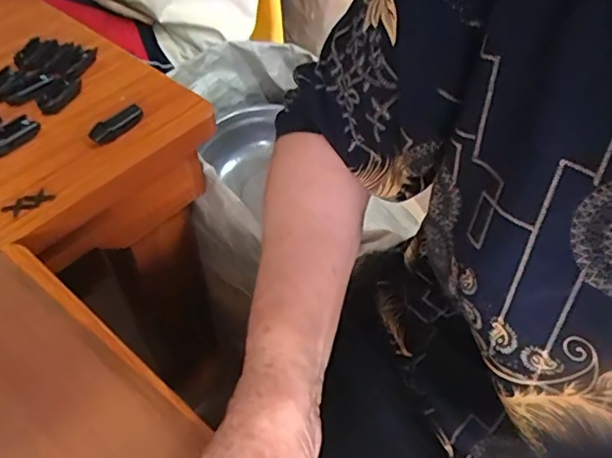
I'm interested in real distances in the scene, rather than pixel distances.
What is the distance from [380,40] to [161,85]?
12.70 inches

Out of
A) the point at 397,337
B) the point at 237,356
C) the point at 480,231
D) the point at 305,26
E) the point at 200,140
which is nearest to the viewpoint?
the point at 480,231

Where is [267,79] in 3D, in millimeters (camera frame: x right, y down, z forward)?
(-57, -222, 826)

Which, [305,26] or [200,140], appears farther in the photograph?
[305,26]

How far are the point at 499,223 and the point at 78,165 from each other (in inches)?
14.11

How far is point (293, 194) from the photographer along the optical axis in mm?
354

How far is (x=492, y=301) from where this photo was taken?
0.30 metres

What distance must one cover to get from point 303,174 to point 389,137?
0.06 metres

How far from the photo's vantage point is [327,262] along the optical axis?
1.087 ft

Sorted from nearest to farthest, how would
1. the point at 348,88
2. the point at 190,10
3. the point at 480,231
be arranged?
the point at 480,231 < the point at 348,88 < the point at 190,10

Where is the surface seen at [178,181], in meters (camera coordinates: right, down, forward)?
(-0.131, -0.048, 0.572)

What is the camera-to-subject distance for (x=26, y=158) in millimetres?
488

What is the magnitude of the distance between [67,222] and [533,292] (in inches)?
14.26

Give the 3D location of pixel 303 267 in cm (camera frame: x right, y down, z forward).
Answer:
(-0.2, 2.2, 31.8)

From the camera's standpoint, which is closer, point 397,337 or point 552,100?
point 552,100

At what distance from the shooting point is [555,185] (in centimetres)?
24.9

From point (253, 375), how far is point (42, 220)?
263 millimetres

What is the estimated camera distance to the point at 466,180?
0.30 m

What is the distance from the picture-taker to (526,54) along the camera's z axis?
0.24 metres

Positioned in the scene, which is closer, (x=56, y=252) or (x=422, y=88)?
(x=422, y=88)

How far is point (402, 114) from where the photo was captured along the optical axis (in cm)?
32.6

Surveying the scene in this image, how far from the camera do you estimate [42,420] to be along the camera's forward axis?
346mm

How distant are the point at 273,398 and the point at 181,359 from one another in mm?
683
